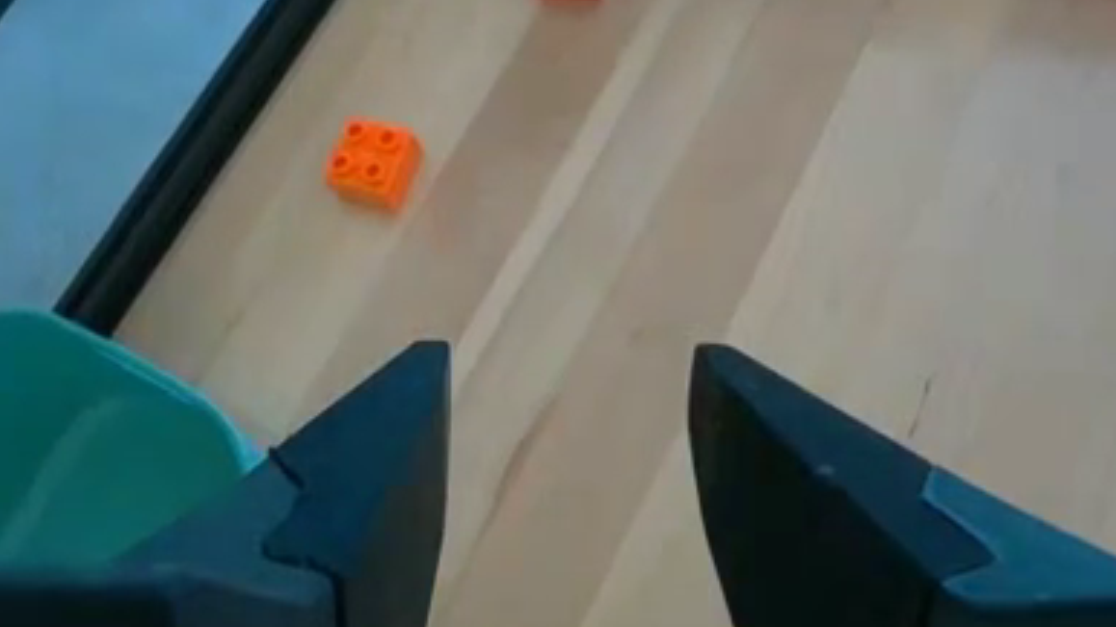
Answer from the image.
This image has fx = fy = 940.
(1) is the small orange block at pixel x=371, y=166 too wide for a gripper opening of 6.1 centimetres? Answer yes or no.
Solution: No.
(2) Which way should someone move the small orange block at pixel x=371, y=166 so it appears centred left-to-right in the photo, with the camera unchanged?
Solution: right
